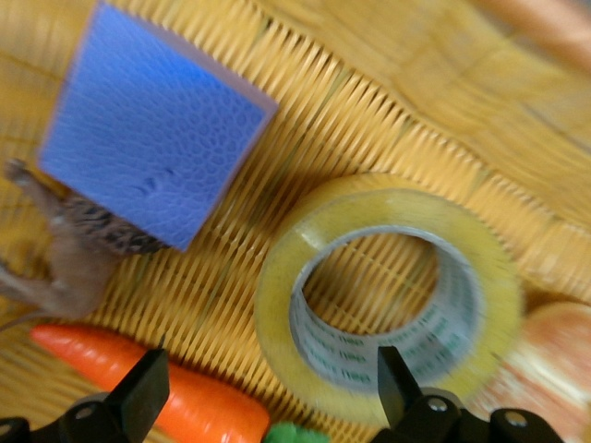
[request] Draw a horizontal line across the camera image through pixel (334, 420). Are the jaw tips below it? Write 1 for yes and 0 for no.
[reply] 0
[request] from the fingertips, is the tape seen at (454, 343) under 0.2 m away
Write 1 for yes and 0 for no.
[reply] 1
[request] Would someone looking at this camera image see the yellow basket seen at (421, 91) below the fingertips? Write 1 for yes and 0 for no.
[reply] 0
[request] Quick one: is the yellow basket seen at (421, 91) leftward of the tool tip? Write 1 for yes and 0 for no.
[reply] 0
